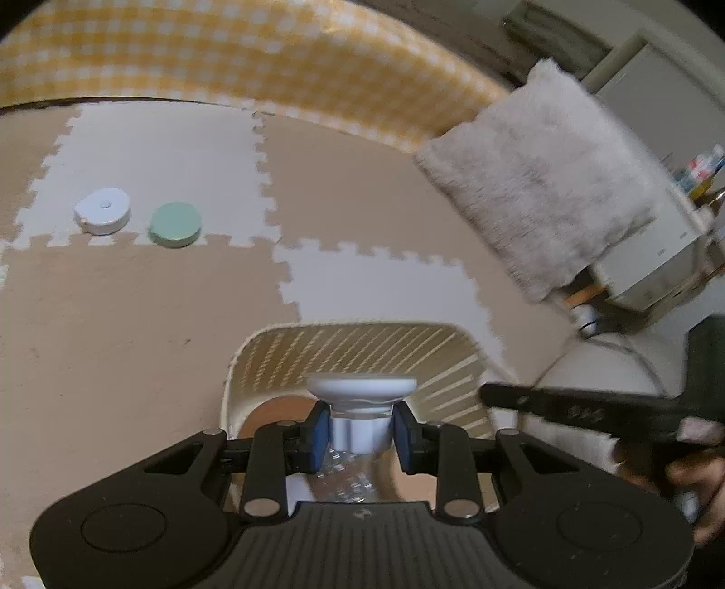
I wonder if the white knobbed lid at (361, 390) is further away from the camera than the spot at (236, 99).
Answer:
no
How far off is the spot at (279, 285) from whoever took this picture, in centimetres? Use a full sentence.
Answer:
From the viewpoint of this photo, the spot at (279, 285) is 30.9cm away.
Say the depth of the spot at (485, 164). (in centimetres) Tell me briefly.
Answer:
The spot at (485, 164) is at a depth of 50.4cm.
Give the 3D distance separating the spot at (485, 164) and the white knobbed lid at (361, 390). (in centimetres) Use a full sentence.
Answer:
The real-world distance between the spot at (485, 164) and the white knobbed lid at (361, 390) is approximately 53.1cm.
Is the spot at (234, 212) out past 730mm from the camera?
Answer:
no
